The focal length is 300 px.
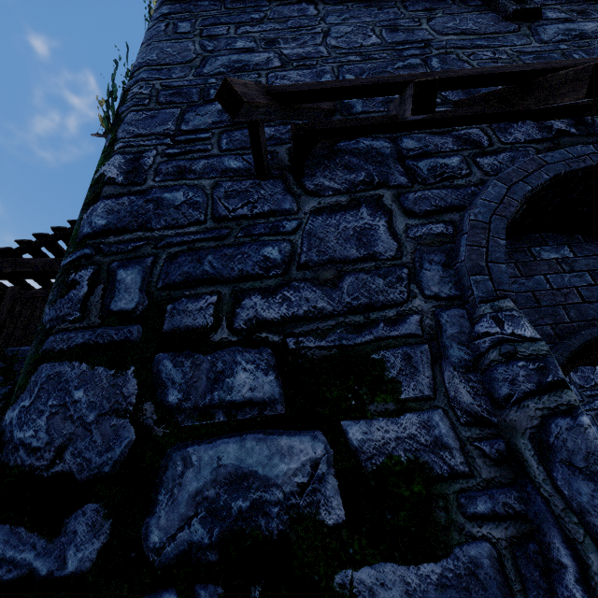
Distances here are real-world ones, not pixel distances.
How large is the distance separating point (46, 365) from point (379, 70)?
15.5ft

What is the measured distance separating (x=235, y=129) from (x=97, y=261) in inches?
79.7

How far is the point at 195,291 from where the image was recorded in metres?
2.26

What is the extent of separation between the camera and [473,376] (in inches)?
73.7

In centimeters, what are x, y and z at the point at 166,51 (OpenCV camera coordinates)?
(-192, -360, 435)

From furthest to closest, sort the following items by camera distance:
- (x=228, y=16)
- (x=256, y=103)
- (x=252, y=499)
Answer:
1. (x=228, y=16)
2. (x=256, y=103)
3. (x=252, y=499)

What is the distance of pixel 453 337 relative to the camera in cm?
200

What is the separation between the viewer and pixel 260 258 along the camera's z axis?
94.4 inches

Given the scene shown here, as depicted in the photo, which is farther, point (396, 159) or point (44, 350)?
point (396, 159)

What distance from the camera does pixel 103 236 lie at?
102 inches

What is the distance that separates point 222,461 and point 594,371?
7.80 meters

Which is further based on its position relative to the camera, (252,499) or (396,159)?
(396,159)

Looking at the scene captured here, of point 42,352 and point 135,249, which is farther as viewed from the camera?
point 135,249

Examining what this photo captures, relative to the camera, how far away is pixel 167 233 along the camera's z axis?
8.44 ft

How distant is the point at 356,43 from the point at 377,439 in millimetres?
5140

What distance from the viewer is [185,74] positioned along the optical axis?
13.1 ft

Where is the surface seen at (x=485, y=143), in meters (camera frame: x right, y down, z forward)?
(1.88, -1.57, 3.02)

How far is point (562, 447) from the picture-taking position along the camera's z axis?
1482 mm

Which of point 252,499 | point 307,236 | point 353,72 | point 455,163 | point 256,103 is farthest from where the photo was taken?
point 353,72

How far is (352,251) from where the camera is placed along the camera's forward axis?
2.40 metres

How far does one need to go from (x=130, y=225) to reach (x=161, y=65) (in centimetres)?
302

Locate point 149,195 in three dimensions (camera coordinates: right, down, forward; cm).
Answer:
(-141, -97, 282)

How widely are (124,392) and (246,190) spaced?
195 cm
